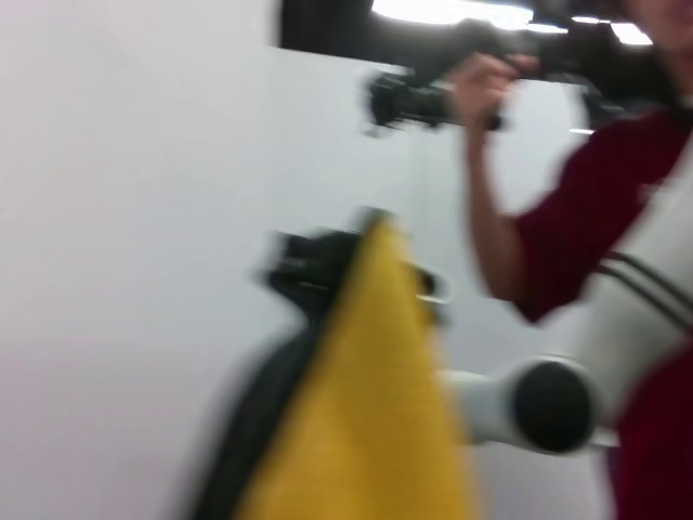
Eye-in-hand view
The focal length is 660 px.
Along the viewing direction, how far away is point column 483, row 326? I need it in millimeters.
1172 millimeters.
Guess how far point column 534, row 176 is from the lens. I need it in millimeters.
1427 millimeters.
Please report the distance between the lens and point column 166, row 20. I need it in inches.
30.4 inches.
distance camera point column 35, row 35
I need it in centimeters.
72.3 centimeters.
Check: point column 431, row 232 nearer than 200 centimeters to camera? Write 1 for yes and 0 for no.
1
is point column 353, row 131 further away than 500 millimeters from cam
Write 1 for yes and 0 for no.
1
